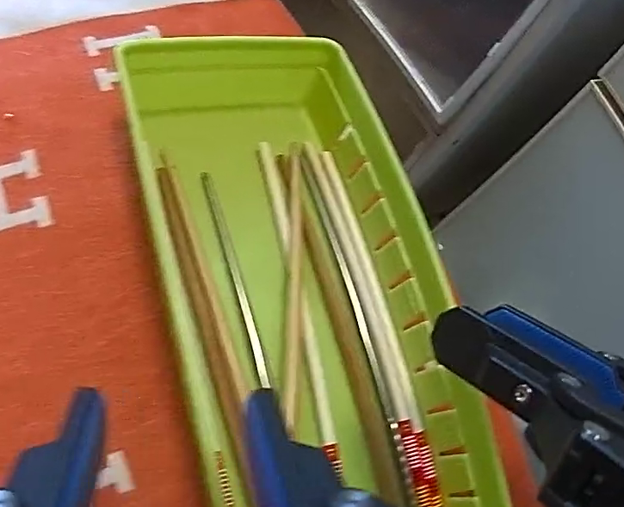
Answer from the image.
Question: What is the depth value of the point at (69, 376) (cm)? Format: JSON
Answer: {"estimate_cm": 19.4}

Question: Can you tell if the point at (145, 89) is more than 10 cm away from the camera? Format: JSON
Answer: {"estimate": true}

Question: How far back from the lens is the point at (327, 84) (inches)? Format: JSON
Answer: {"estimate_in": 10.9}

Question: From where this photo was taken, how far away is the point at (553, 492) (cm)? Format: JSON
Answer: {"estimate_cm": 9.6}

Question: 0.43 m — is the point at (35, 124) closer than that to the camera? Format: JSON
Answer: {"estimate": true}

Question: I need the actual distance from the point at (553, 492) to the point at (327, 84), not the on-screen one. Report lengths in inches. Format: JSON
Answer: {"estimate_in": 9.1}

